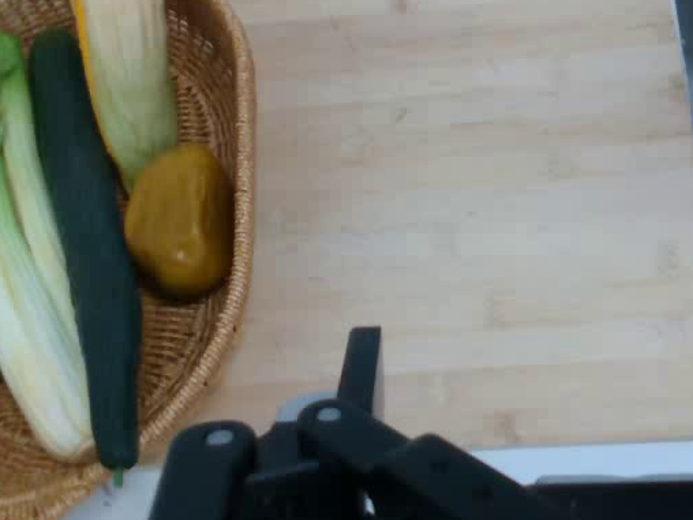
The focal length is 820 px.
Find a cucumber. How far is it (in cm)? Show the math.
Location: (75, 163)
Endpoints: (66, 255), (124, 243)
Apparent size = sqrt((124 - 66)^2 + (255 - 243)^2) = 59 px
Real size ≈ 3.4 cm
Distance from the camera = focal length * real size / apparent size = 820 * 3.4 / 59 = 47.3 cm
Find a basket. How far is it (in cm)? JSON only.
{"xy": [187, 337], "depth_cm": 50.9}
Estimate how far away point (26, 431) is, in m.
0.497
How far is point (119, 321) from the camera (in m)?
0.443
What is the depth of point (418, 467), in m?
0.113
